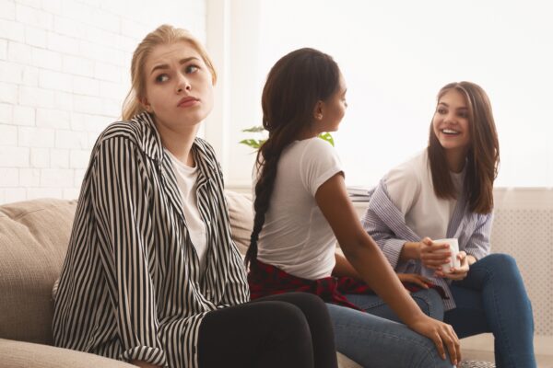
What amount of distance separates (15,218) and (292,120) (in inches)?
28.4

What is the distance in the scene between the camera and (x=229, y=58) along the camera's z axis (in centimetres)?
411

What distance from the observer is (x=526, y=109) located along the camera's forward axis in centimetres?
347

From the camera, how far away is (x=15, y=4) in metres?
2.48

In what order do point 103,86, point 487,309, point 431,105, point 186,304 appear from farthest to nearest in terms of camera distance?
point 431,105 > point 103,86 > point 487,309 > point 186,304

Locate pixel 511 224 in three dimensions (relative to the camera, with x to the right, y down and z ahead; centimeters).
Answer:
(125, 21, 340)

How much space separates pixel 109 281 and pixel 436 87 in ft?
9.19

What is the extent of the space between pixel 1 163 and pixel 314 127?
1.39 metres

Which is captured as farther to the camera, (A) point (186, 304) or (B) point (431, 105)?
(B) point (431, 105)

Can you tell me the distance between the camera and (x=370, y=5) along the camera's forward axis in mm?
3789

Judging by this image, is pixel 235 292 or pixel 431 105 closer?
pixel 235 292

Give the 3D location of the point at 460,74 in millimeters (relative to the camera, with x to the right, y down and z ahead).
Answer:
(1037, -621, 3617)

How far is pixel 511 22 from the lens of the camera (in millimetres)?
3504

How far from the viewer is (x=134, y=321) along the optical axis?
3.91 feet

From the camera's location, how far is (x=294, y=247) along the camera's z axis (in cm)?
161

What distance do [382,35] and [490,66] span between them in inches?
25.3

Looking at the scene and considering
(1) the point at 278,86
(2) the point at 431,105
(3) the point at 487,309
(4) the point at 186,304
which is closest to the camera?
(4) the point at 186,304

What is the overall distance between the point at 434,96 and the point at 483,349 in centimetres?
143

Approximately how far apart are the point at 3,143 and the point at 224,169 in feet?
5.92

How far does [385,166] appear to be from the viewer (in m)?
3.76

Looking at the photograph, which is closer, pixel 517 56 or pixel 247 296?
pixel 247 296

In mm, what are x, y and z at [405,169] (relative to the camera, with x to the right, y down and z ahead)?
(447, -50, 2230)

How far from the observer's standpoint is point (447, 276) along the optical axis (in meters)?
2.01
